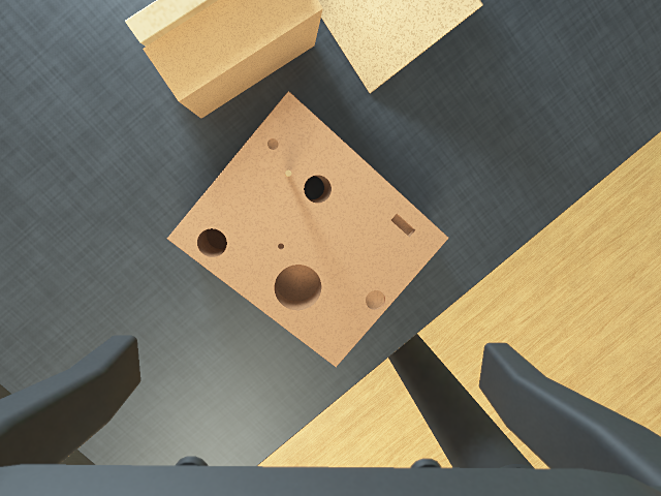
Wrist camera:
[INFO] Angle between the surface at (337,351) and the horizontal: 0°
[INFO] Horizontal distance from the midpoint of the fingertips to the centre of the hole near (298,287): 44 mm
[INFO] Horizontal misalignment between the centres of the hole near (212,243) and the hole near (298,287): 87 mm
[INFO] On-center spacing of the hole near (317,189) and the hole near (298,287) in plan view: 93 mm
